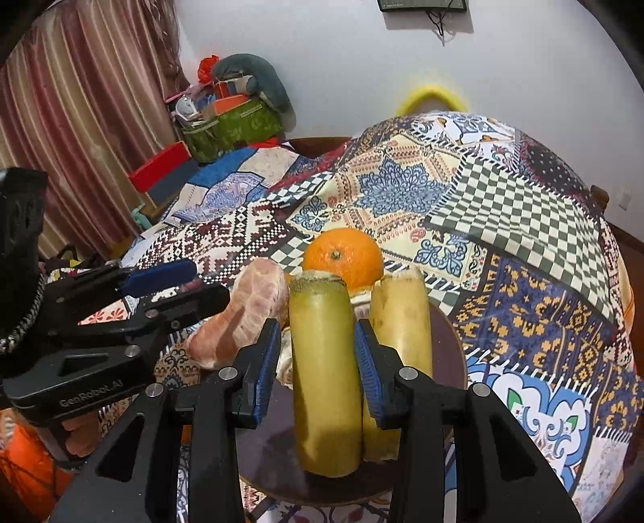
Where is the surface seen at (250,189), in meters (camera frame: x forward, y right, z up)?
(0.786, -0.214, 0.257)

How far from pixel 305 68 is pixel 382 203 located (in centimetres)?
132.1

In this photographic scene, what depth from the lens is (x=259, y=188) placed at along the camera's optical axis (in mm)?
784

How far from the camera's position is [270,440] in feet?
0.445

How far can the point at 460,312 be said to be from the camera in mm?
185

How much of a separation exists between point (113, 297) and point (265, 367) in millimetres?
134

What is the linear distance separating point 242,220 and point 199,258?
0.266 feet

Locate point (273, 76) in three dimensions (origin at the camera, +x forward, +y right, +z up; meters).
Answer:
(1.149, -0.249, 1.133)

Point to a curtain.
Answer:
[81,121]

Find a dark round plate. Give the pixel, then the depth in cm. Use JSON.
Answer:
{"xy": [451, 346], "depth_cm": 14.7}

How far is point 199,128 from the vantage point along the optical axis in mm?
1265

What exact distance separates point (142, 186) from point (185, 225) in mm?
710

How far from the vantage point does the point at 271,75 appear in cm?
114.1

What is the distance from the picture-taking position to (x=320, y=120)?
53.44 inches

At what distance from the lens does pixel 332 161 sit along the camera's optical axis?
0.461 meters

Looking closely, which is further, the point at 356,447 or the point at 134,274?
the point at 134,274

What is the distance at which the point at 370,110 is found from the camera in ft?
3.743

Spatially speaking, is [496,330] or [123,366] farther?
[496,330]

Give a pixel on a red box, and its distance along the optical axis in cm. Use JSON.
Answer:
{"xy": [161, 169], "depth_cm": 84.3}

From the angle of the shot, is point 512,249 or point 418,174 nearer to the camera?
point 512,249
